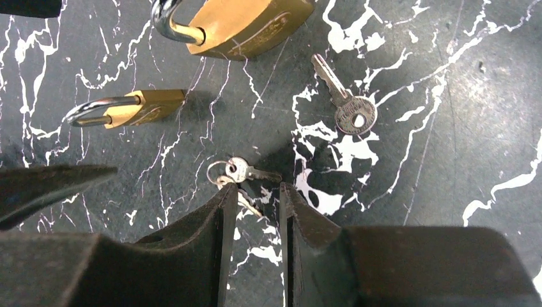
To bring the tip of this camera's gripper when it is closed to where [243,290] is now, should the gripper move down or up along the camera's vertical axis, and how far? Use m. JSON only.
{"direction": "down", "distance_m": 0.072}

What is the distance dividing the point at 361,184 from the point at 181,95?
0.115m

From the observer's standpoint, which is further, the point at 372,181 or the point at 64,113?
the point at 64,113

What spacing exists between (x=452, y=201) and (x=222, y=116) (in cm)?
12.4

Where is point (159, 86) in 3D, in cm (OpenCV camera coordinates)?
(-7.1, -4.4, 17.4)

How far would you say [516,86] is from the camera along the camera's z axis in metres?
0.107

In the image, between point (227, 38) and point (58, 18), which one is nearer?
point (227, 38)

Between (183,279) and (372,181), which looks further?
(372,181)

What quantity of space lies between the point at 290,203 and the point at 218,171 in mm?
75

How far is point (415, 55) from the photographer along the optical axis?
0.117 m

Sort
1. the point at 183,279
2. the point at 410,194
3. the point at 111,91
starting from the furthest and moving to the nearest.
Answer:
the point at 111,91 > the point at 410,194 > the point at 183,279

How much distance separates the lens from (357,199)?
0.141m

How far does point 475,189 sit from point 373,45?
7.7 centimetres

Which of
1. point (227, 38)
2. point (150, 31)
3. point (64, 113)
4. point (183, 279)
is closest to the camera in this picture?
point (183, 279)

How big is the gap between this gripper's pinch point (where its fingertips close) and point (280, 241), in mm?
39

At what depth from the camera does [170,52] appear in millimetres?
165

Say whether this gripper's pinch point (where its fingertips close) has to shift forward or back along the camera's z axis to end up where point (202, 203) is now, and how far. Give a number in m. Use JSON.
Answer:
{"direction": "forward", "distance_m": 0.033}

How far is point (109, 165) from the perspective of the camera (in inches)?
8.27

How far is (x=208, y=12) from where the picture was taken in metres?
0.107

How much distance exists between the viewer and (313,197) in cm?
15.1

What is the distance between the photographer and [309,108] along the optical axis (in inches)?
5.52

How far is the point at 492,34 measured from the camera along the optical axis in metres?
0.106

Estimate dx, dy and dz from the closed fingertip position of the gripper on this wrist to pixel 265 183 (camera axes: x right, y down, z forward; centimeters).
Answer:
(0.4, -0.2, 1.1)

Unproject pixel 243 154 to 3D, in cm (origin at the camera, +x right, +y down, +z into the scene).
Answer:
(-1.6, -0.1, 16.2)

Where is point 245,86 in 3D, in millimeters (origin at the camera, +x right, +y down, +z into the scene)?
(-14, -38, 151)

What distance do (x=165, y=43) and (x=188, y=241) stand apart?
0.137 metres

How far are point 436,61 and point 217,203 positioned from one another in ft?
0.354
